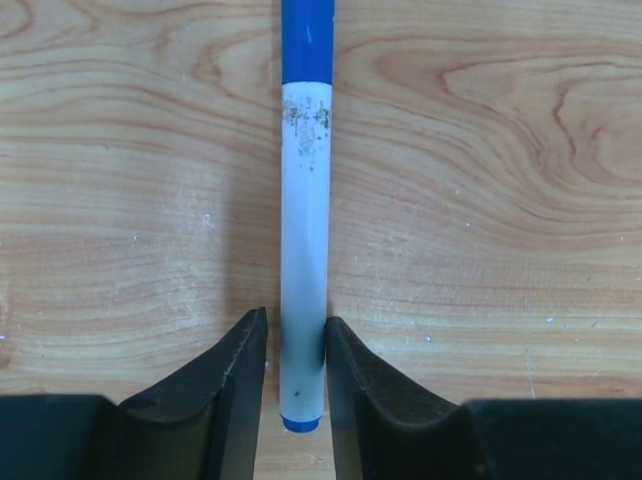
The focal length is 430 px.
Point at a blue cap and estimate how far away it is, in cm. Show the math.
Location: (307, 42)
Edge pixels: (282, 41), (333, 41)
Span in pixels = 333 - 282 = 51 px
Physical span ~ 1.5 cm
Depth = focal length * physical span / span in pixels = 430 * 1.5 / 51 = 12.6 cm
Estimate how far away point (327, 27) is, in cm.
12.2
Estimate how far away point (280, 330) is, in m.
0.146
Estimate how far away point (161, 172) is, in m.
0.138
